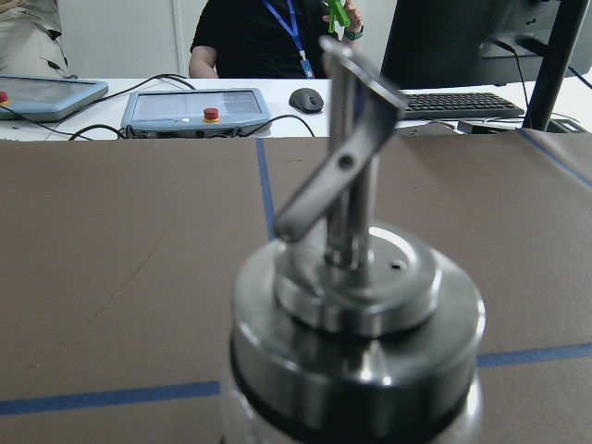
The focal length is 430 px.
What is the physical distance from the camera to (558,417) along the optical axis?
0.259m

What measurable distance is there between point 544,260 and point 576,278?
30 mm

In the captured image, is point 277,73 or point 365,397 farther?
point 277,73

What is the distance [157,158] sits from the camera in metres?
0.536

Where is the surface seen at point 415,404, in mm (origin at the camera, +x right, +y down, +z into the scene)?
(38, 59, 136)

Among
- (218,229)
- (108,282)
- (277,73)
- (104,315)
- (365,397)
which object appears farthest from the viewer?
(277,73)

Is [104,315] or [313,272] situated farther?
[104,315]

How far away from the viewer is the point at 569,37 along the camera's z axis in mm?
670

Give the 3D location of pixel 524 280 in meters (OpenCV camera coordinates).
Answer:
(0.196, 0.052, 0.368)

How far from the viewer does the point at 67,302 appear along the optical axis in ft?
1.057

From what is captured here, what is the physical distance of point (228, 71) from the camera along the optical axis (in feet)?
5.125

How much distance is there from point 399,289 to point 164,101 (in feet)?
3.000

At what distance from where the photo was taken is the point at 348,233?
15.1 centimetres

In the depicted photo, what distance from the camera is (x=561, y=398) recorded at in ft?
0.890

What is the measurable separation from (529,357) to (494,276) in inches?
3.47

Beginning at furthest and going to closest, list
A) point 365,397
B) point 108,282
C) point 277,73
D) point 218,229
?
point 277,73 > point 218,229 > point 108,282 > point 365,397

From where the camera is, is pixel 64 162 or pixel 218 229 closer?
pixel 218 229

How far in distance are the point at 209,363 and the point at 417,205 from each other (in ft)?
0.940

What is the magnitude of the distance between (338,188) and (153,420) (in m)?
0.191

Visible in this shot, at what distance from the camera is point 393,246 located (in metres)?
0.165

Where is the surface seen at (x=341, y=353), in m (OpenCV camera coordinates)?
(0.014, 0.043, 0.138)

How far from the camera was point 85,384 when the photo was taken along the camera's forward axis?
10.39 inches

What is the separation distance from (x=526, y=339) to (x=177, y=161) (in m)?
0.417
